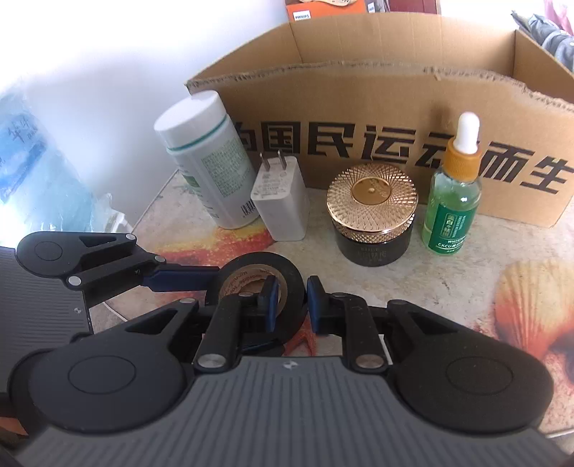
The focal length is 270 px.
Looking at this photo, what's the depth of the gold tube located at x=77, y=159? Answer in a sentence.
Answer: I don't see a gold tube.
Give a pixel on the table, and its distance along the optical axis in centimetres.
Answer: x=466, y=280, 14.8 cm
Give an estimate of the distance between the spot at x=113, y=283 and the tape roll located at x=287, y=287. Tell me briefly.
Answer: About 9.6 cm.
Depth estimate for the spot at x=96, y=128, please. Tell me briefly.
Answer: 60.9 cm or so.
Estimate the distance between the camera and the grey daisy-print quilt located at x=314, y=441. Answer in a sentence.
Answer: I can't answer that: there isn't a grey daisy-print quilt in the photo.
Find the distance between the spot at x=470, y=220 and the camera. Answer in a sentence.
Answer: The camera is 13.4 cm from the spot at x=470, y=220.
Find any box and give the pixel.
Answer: x=358, y=104
